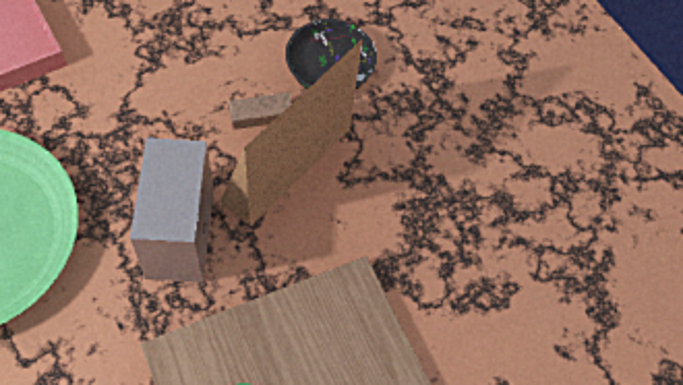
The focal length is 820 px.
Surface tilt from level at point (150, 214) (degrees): 0 deg
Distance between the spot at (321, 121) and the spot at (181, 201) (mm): 136 millimetres
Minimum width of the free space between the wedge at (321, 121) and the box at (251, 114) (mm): 8 millimetres
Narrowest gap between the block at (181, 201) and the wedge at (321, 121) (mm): 6 millimetres
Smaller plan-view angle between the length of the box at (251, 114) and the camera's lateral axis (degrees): 12 deg
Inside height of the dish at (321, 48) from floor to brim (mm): 10 millimetres
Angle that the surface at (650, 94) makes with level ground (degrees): 0 deg
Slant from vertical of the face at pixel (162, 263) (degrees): 0 deg
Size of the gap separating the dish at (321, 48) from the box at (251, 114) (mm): 15 millimetres
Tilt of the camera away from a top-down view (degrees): 29 deg
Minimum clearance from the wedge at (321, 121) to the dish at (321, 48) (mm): 10 millimetres
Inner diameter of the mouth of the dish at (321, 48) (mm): 78 millimetres
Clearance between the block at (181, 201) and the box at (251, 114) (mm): 62 millimetres
